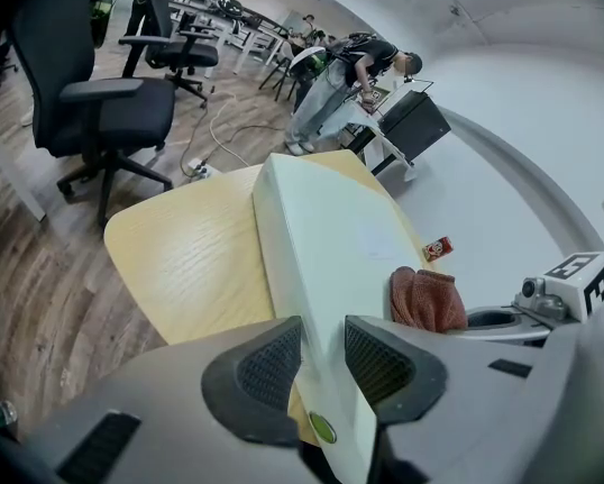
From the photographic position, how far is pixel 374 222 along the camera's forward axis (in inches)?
7.06

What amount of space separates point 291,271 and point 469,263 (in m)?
1.188

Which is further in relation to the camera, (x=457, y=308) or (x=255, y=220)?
(x=255, y=220)

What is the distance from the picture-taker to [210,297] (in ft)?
0.441

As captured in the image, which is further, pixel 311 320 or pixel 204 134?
pixel 204 134

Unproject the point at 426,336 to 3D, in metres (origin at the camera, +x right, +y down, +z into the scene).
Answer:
(0.054, 0.044, 0.059)

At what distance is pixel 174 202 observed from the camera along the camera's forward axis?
5.80 inches

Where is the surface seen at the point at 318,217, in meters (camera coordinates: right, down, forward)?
(0.014, -0.021, 0.144)

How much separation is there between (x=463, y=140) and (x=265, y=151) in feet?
6.254

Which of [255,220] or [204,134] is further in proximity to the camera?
[204,134]

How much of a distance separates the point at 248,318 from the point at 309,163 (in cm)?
17.1

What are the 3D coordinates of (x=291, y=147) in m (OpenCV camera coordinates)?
(-0.126, -0.974, 1.617)

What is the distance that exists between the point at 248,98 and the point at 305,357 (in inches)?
100.08

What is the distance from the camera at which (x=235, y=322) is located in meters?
0.135

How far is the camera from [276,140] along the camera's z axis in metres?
1.588

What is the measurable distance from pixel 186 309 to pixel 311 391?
0.123 m

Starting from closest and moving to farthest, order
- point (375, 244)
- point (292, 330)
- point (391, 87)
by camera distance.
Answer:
point (292, 330)
point (375, 244)
point (391, 87)

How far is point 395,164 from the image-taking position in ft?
6.050

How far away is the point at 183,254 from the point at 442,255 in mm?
595

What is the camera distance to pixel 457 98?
1.075 m

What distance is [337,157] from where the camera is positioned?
1.351ft

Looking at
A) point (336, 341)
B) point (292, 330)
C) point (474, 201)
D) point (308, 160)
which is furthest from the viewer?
point (474, 201)

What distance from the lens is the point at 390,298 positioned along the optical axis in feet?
0.474
